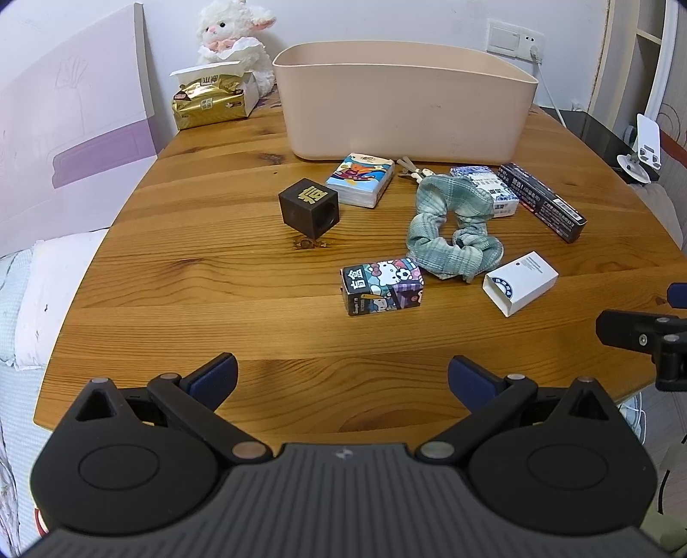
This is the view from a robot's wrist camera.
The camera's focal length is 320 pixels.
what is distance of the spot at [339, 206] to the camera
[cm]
29.5
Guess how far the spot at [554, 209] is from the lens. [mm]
261
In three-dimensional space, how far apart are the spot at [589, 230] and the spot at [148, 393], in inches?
15.3
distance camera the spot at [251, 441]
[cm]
6.3
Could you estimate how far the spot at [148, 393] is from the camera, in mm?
82
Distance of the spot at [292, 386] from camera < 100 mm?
no
